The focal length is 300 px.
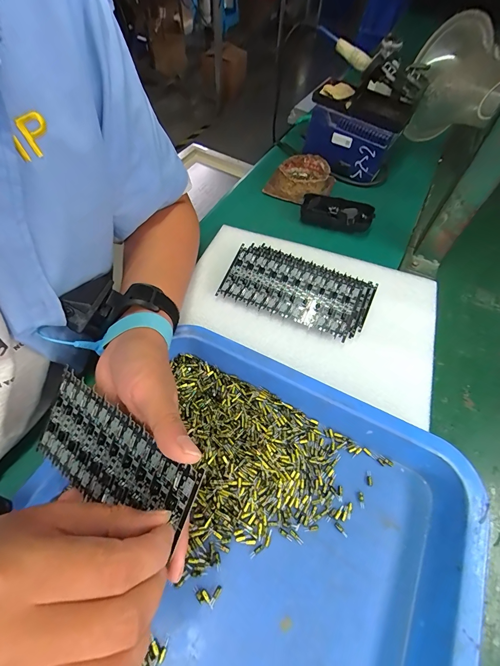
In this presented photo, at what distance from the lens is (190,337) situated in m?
0.335

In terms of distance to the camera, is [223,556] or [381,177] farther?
[381,177]

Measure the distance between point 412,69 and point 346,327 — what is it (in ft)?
1.352

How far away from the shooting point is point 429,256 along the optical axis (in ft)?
1.443

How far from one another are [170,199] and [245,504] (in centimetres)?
33.9

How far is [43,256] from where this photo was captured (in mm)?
240

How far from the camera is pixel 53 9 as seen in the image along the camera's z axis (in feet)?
0.575

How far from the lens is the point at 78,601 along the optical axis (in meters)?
0.129

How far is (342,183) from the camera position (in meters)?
0.557

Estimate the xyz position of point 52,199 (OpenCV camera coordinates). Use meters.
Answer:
(-0.149, -0.100, 0.229)

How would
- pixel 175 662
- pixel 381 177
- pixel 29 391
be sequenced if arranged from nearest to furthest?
pixel 175 662 < pixel 29 391 < pixel 381 177

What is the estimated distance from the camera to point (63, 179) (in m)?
0.229

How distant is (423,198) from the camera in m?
0.542

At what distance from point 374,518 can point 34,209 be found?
14.61 inches

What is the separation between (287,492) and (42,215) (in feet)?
0.996

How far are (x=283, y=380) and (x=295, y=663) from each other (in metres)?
0.208

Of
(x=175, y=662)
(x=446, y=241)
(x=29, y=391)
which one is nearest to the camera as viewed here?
(x=175, y=662)

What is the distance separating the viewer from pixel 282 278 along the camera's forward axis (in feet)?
1.260

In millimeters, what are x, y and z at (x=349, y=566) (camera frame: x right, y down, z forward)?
(81, 192, 250)

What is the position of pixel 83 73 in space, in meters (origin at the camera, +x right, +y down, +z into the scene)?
(-0.113, -0.176, 0.206)

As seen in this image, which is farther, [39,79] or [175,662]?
[175,662]

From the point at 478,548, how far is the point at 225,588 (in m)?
0.196
